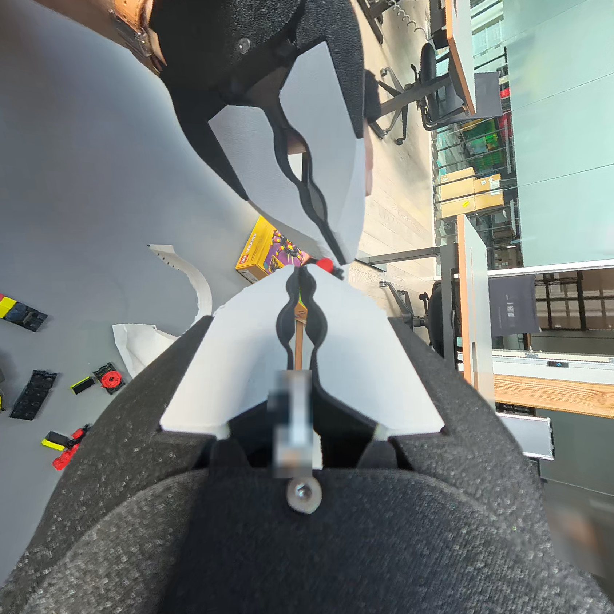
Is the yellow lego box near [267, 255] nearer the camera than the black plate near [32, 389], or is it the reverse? black plate
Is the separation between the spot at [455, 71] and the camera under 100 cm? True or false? false
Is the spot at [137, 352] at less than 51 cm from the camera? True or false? true
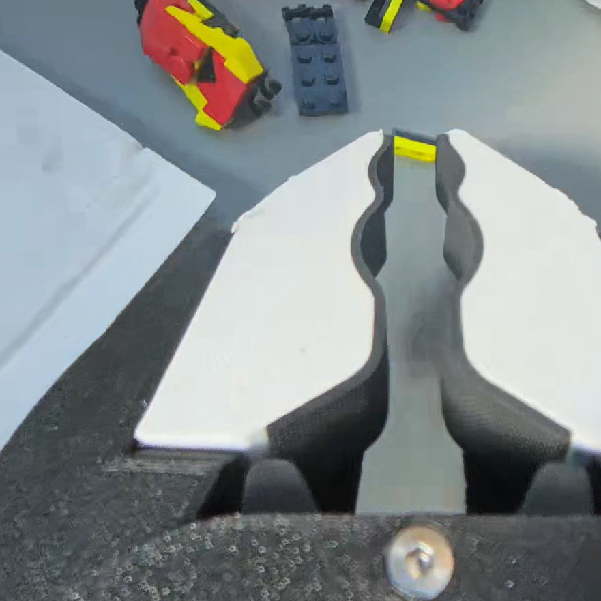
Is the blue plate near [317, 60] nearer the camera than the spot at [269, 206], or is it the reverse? spot at [269, 206]
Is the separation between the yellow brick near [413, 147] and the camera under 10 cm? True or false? false
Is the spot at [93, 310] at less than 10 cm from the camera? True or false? false
